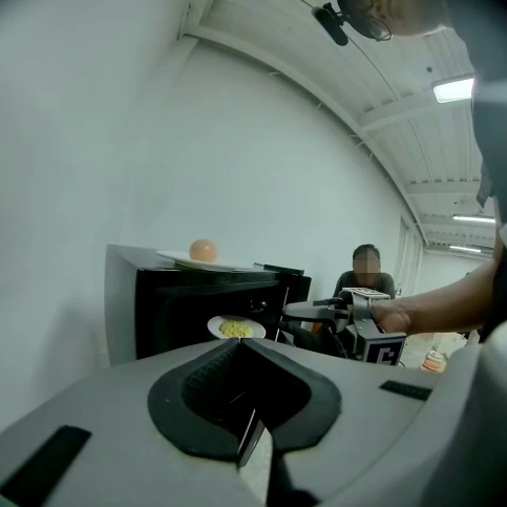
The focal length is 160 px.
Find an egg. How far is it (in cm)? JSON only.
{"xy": [203, 251], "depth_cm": 23.5}
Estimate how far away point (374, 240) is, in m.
1.841
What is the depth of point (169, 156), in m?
0.767
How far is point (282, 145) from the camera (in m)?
1.079
